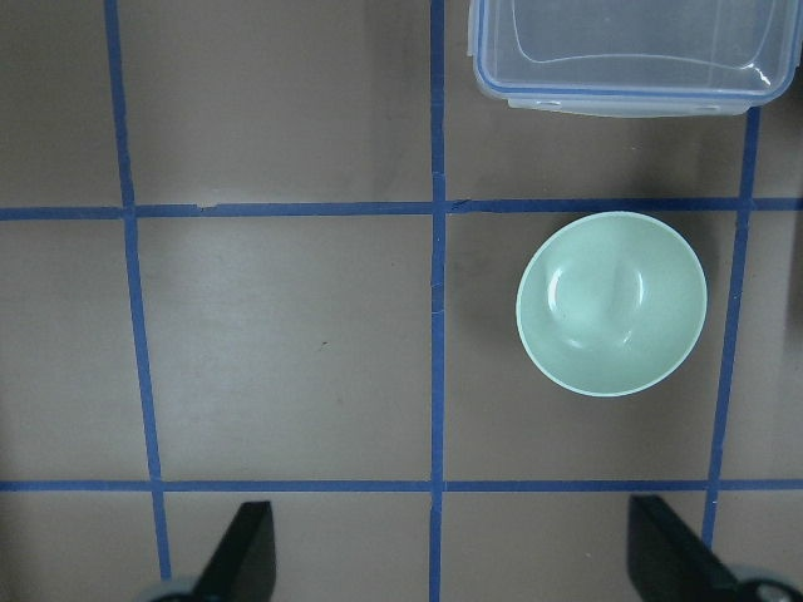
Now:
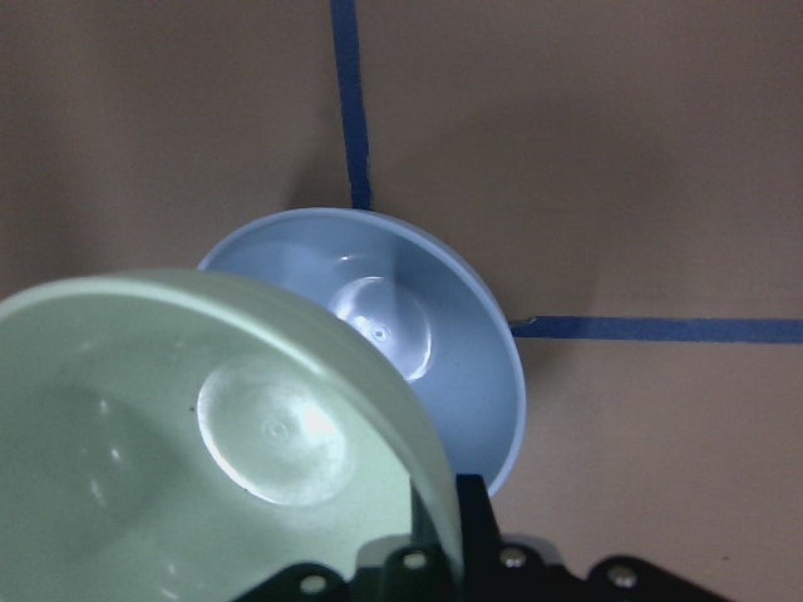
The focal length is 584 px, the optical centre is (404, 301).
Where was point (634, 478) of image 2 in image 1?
[274, 297]
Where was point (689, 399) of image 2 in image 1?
[296, 247]
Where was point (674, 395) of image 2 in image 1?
[288, 245]
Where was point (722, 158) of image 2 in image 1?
[295, 122]
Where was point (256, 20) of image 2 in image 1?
[64, 38]
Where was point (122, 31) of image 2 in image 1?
out of view
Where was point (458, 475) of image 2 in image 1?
on the gripper
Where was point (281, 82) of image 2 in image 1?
[76, 71]
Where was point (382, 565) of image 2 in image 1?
on the gripper
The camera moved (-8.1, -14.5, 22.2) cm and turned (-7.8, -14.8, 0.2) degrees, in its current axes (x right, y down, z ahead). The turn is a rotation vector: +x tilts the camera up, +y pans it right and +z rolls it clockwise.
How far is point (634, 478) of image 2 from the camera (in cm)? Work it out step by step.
In image 1: (274, 297)
Lens distortion: small
Corrected for the turn = (274, 297) rotated by (7.8, 14.8, -0.2) degrees = (426, 218)
Disparity in y = 218 - 478 = -260 px
Pixels from centre = 218 - 301 = -83 px
Depth = (focal length · move down - pixels from centre · move ahead) / disparity = (584 · (-14.5) - (-83) · 22.2) / (-260) = (-8468 - (-1842.6)) / (-260) = -6625.4 / (-260) = 25.5 cm
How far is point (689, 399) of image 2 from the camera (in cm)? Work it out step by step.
In image 1: (296, 247)
Lens distortion: small
Corrected for the turn = (296, 247) rotated by (7.8, 14.8, -0.2) degrees = (447, 166)
Disparity in x = 447 - 689 = -242 px
Pixels from centre = 447 - 404 = 43 px
Depth = (focal length · move right - pixels from centre · move ahead) / disparity = (584 · (-8.1) - 43 · 22.2) / (-242) = (-4730.4 - 954.6) / (-242) = -5685 / (-242) = 23.5 cm
